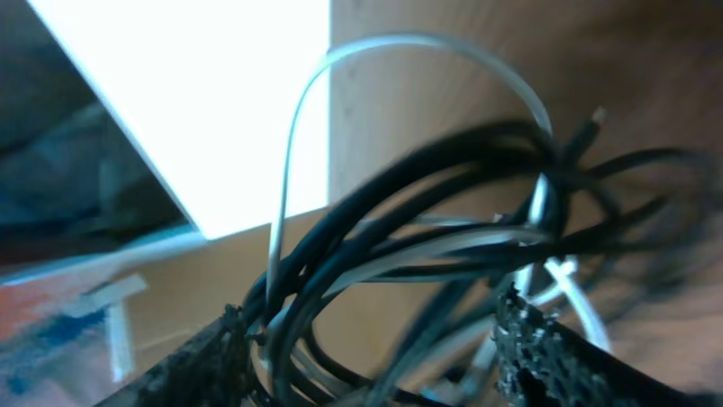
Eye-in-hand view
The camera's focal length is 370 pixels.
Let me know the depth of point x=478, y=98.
27.6cm
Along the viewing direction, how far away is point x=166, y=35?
51.4cm
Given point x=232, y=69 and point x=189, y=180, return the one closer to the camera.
point x=232, y=69
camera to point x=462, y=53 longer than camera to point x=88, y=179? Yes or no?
no
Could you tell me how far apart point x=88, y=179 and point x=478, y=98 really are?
107.9cm
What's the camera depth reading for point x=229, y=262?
99.8cm
